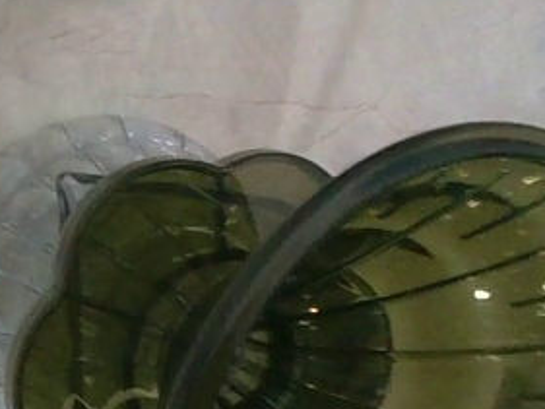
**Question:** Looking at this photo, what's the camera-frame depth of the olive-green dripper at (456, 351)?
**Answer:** 15.5 cm

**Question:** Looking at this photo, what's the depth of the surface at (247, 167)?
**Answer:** 17.2 cm

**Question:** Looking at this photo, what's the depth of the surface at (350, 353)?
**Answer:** 16.8 cm

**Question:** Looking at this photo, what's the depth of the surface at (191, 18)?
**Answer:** 26.7 cm

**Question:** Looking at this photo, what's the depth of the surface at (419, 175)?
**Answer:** 10.1 cm

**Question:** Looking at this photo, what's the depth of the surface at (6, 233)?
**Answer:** 20.0 cm

